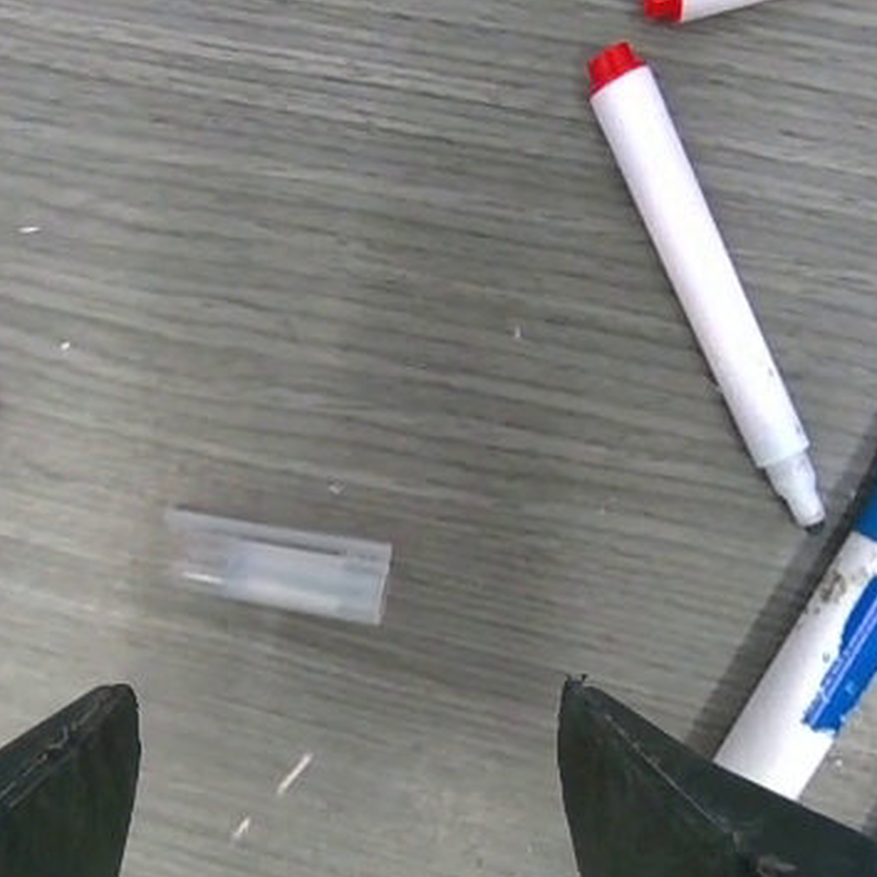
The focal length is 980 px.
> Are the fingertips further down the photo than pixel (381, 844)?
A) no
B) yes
A) no
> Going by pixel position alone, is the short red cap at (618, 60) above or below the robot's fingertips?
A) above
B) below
A) above
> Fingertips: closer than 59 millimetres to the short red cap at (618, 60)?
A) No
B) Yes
A) No
